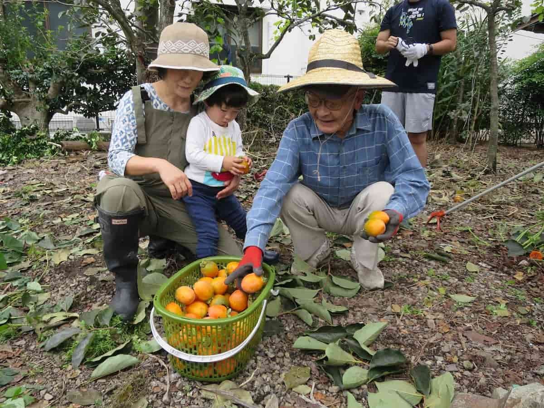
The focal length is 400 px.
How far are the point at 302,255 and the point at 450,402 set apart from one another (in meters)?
1.10

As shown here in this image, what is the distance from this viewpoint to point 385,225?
173cm

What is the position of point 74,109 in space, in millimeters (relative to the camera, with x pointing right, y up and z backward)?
(-3541, 1700, -7141)

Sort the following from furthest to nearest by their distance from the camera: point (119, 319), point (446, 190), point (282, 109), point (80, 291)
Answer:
point (282, 109) > point (446, 190) > point (80, 291) > point (119, 319)

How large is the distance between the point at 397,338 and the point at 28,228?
8.57ft

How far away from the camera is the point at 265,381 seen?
155 cm

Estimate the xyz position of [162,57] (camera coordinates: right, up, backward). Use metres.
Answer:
(-0.53, 0.70, -1.92)

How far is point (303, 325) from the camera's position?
1.87 m

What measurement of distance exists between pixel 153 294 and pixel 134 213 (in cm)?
43

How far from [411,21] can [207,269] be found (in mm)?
2828

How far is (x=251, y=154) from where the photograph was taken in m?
4.70

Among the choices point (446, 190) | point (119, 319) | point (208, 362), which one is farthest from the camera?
point (446, 190)

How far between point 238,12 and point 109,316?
3232 mm

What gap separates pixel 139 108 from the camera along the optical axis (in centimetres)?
199

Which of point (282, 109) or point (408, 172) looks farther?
point (282, 109)

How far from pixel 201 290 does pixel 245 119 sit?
3.21 metres

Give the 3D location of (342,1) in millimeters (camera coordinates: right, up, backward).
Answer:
(681, 1956, -3855)

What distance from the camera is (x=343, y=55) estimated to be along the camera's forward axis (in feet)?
6.06

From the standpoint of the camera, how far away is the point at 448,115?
6562 mm

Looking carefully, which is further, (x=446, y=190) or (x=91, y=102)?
(x=91, y=102)

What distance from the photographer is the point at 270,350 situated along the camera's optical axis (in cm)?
170

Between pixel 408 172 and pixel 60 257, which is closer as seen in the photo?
pixel 408 172

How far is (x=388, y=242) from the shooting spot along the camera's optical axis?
279 cm
